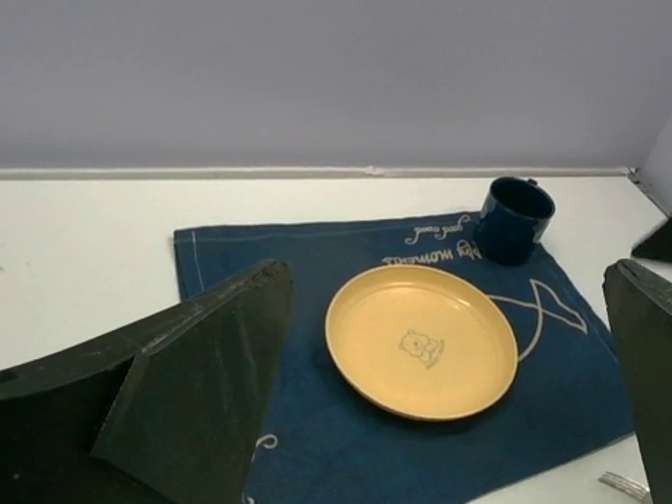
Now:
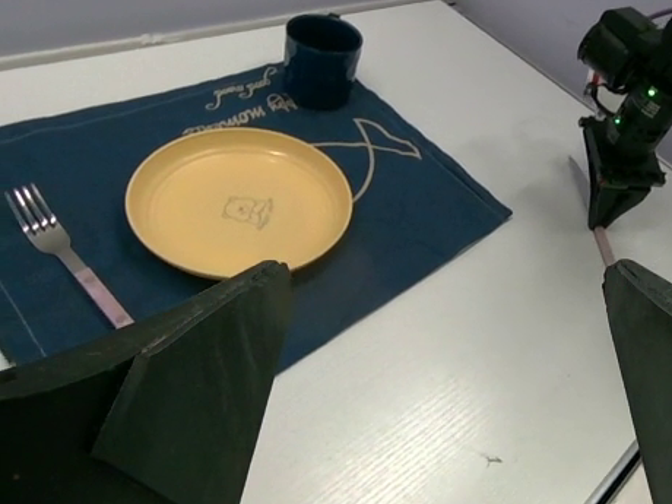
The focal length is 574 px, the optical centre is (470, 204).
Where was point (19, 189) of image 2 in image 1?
hidden
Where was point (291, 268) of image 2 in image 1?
[450, 415]
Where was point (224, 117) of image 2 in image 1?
[418, 253]
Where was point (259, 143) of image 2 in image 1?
[442, 285]
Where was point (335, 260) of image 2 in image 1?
[489, 418]
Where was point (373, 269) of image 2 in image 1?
[523, 437]
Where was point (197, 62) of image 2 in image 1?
[406, 198]
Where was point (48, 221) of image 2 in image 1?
hidden
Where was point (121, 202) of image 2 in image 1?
[324, 314]
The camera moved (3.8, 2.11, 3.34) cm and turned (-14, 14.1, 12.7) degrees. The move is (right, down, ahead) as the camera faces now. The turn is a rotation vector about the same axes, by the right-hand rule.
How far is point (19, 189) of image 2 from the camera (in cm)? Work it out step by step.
In image 1: hidden, so can't triangulate
Depth ≈ 49.7 cm
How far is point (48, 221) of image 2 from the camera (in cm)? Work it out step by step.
In image 1: hidden, so can't triangulate
Depth ≈ 48.2 cm
